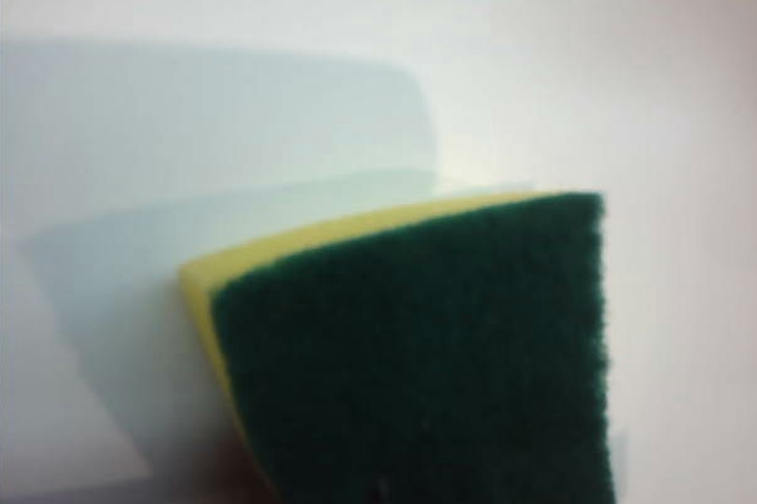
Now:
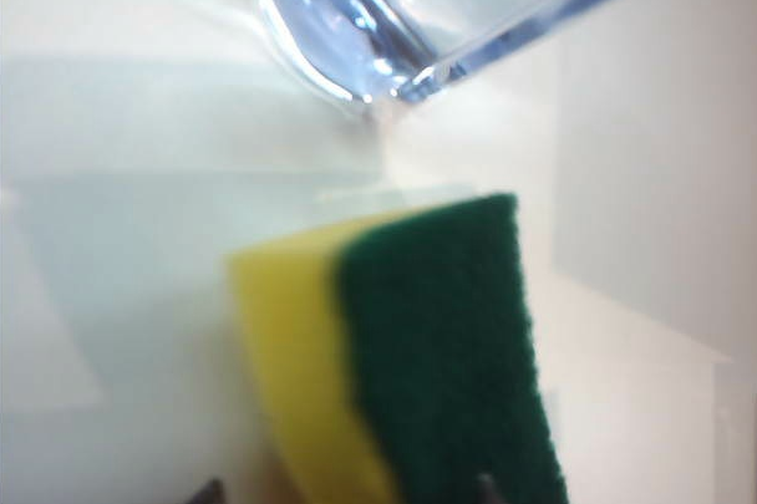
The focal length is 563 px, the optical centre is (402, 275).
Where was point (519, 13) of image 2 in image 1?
out of view
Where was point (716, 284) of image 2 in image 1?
out of view
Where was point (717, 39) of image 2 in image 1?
out of view
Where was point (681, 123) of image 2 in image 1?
out of view
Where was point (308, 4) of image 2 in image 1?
out of view
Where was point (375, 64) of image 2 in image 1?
out of view
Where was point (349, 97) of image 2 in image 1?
out of view
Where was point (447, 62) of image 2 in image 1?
out of view
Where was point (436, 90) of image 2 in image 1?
out of view
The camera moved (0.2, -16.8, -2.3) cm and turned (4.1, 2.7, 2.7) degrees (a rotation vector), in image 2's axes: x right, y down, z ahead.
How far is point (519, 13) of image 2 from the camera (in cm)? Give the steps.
Match in image 1: out of view, so can't triangulate
Depth ≈ 17.0 cm
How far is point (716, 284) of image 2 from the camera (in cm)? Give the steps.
Match in image 1: out of view, so can't triangulate
Depth ≈ 21.8 cm
